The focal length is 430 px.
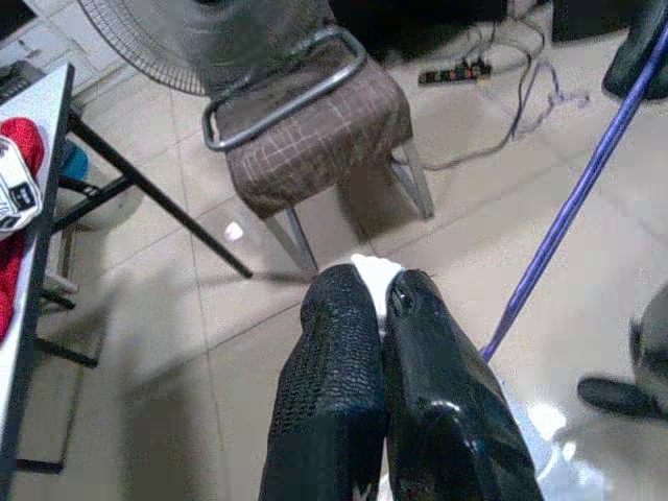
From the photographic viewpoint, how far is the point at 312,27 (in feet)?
3.49

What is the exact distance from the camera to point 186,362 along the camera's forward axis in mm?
1210

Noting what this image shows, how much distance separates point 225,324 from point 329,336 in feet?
4.01

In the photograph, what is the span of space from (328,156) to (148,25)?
1.336 feet

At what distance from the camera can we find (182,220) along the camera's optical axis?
103.6 centimetres

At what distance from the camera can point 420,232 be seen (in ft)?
3.77

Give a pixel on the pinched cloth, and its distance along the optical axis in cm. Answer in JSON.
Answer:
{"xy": [375, 273], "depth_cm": 8.6}

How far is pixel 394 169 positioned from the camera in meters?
1.27

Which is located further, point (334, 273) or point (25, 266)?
point (25, 266)

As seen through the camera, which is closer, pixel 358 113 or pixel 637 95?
pixel 637 95

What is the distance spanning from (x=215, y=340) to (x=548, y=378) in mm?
852

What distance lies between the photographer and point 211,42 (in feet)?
2.73

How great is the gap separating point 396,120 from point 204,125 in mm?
462

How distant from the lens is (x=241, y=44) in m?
0.88

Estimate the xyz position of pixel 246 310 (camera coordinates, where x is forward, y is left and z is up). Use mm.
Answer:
(1230, 256, -168)

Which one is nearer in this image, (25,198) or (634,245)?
(25,198)

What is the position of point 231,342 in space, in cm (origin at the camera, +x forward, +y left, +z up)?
(119.0, 29.2, -25.4)

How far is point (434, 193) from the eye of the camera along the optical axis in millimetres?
1204
